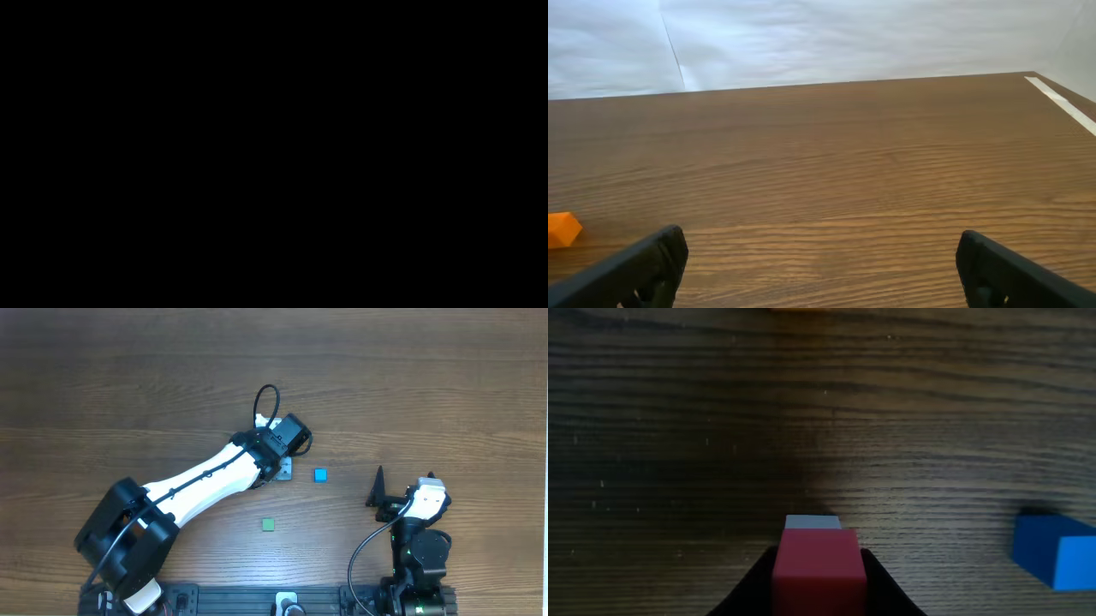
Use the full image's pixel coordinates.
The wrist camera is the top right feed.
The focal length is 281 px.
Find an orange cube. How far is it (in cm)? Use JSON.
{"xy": [564, 230], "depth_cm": 29.4}
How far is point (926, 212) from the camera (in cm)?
32.4
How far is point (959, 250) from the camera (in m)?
0.099
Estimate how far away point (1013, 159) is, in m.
0.399
